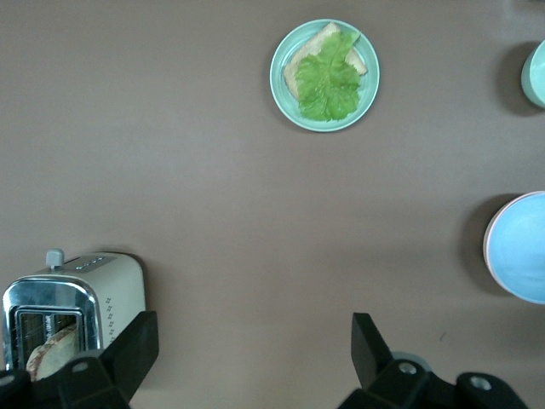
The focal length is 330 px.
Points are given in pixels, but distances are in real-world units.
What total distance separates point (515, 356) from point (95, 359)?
2.658 feet

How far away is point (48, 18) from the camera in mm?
629

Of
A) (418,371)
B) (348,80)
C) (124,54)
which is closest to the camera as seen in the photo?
(418,371)

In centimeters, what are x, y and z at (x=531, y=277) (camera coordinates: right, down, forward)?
(48.3, 13.0, 61.6)

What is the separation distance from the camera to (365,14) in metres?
0.612

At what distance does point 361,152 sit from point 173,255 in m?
0.424

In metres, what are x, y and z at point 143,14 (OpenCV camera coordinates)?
(-0.251, -0.370, 0.624)

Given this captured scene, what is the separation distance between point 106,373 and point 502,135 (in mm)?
737

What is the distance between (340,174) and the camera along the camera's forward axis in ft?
2.096

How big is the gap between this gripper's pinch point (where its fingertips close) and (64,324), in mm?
486

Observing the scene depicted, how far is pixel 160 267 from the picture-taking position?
2.191 feet

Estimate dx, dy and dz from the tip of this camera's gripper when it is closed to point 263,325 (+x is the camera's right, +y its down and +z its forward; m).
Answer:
(-0.013, 0.177, 0.506)

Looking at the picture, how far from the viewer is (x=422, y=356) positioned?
66.5cm

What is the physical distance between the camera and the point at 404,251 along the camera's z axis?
0.648 metres

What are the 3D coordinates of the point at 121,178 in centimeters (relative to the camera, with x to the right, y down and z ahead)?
(-30.6, -5.9, 65.4)

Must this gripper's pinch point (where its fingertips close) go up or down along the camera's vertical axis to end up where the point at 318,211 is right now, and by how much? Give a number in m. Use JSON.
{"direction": "up", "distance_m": 0.055}

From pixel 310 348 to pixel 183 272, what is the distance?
30.1 centimetres

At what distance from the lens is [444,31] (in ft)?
2.001

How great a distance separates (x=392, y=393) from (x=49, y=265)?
59.8 centimetres

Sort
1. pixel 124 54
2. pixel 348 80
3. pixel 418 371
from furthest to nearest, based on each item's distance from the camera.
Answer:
pixel 124 54, pixel 348 80, pixel 418 371

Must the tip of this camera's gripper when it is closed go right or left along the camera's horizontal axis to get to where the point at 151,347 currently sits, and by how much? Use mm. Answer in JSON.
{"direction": "left", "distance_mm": 44}

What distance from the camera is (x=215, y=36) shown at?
62.3cm

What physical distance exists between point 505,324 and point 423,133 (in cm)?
41.6

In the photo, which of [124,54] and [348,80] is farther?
[124,54]

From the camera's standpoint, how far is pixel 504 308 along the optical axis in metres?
0.652

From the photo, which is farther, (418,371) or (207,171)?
(207,171)
